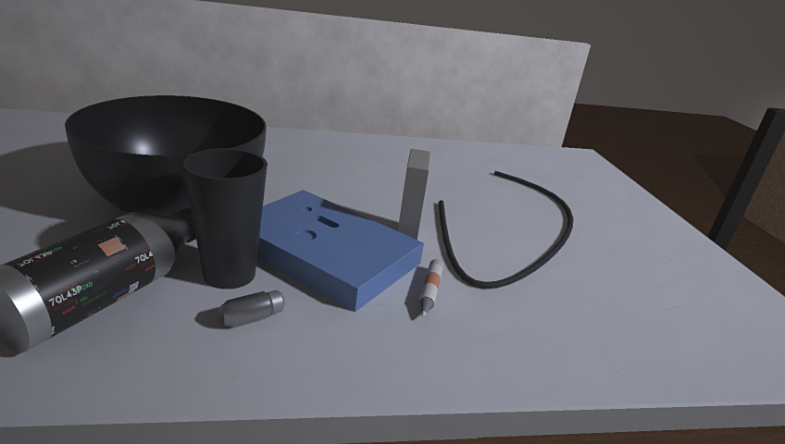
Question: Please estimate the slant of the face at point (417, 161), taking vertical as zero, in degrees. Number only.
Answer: 90

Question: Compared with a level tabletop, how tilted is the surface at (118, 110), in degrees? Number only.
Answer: 87

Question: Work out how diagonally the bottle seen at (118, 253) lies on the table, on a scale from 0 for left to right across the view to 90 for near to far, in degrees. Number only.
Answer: 62

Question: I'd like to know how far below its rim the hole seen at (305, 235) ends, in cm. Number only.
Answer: 0.3

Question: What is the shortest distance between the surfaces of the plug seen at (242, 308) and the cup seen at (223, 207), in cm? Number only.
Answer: 3.3

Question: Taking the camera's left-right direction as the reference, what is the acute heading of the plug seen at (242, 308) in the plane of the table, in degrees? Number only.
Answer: 34

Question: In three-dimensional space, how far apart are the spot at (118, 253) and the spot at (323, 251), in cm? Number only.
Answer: 17.0

